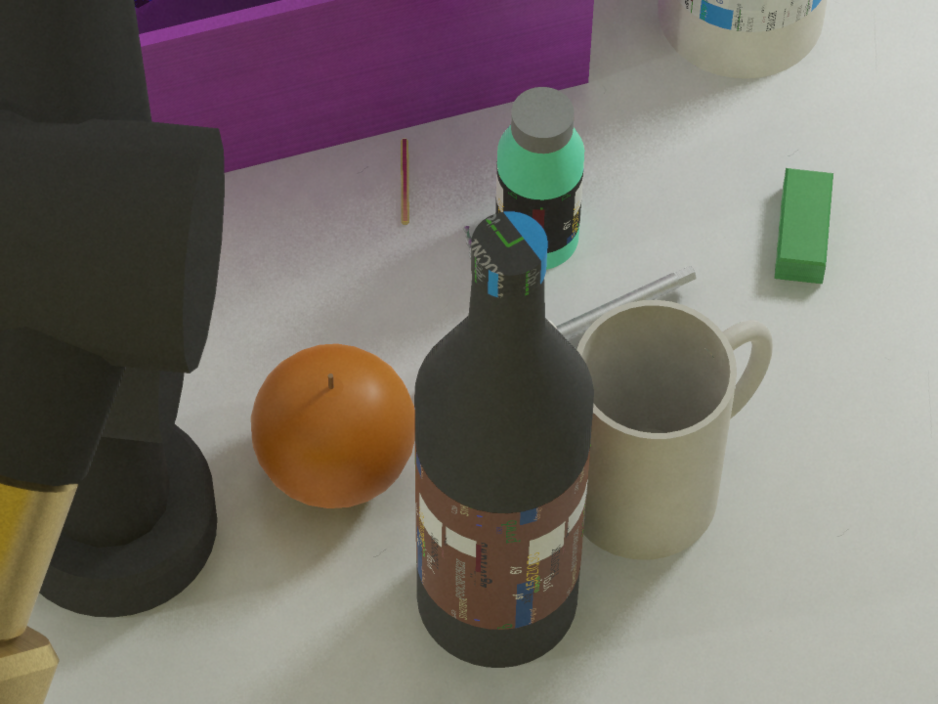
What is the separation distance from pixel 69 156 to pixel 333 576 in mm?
596

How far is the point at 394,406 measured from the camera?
1.490 metres

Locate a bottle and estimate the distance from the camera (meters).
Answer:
(501, 462), 1.326 meters

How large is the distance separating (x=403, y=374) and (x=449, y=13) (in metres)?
0.180

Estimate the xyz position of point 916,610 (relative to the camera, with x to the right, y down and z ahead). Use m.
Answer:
(0.211, 0.122, 1.505)

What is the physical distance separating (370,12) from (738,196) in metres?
0.216

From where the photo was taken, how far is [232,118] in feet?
5.234

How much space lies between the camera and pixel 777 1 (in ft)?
5.292

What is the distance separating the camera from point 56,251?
0.933 m

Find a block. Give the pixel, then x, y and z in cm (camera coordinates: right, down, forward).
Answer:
(804, 226), at (16.8, -6.3, 159.5)

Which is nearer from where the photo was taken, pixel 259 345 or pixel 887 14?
pixel 259 345

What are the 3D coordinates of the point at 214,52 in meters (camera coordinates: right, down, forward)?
(-0.123, -0.145, 1.546)

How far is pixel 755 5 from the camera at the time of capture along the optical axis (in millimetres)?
1613

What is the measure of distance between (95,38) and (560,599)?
549 mm

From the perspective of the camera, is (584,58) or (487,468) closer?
(487,468)

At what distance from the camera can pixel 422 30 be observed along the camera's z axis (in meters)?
1.582

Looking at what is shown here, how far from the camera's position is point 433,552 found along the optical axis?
1.421 m

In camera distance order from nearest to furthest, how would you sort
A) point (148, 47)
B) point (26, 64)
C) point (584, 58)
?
point (26, 64), point (148, 47), point (584, 58)

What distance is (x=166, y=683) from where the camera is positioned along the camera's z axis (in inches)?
58.33
